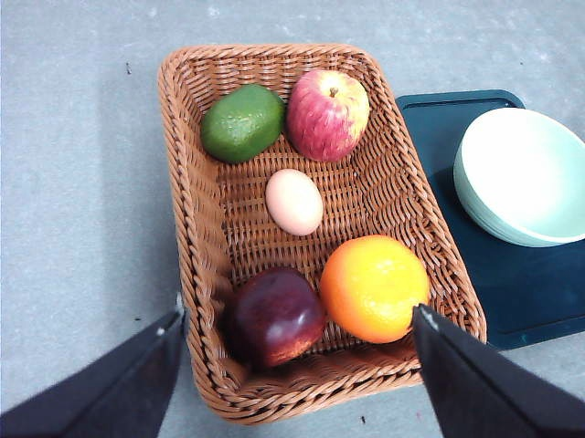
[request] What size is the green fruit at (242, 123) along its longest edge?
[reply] about 3 in
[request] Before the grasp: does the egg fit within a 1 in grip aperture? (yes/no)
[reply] no
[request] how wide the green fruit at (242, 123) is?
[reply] about 2 in
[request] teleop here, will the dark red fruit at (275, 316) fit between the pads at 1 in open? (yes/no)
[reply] no
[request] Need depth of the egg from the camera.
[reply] about 13 in
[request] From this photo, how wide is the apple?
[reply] about 3 in
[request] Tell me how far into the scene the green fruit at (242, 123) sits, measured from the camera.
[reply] about 13 in
